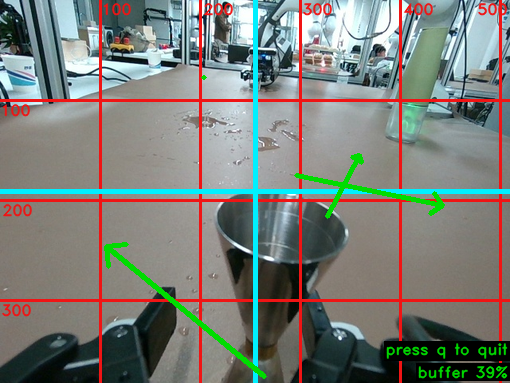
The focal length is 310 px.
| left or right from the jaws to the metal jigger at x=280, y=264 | Right. |
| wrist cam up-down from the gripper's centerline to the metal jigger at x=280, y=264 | 1.9 inches up. |
